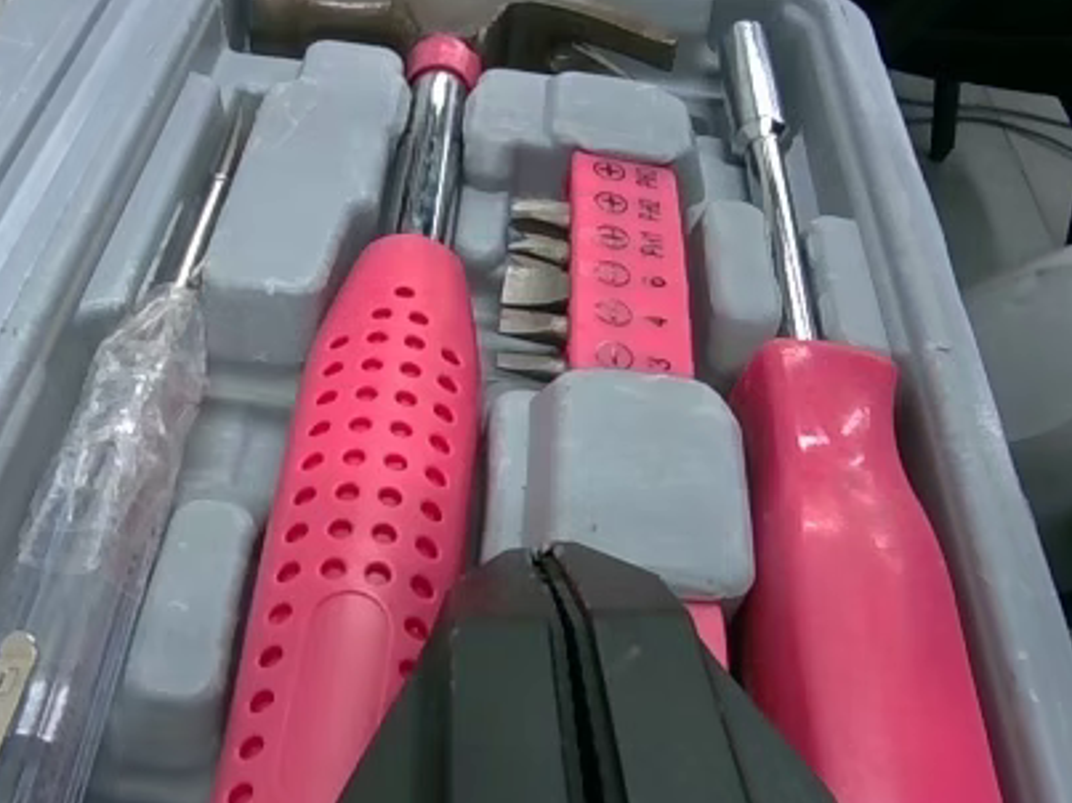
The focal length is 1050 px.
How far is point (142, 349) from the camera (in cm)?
11.7
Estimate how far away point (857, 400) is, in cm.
12.2
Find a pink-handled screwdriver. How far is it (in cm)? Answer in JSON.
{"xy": [857, 674], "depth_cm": 10.0}
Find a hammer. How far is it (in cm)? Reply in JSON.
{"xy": [363, 562], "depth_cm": 10.1}
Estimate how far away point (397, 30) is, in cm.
17.5
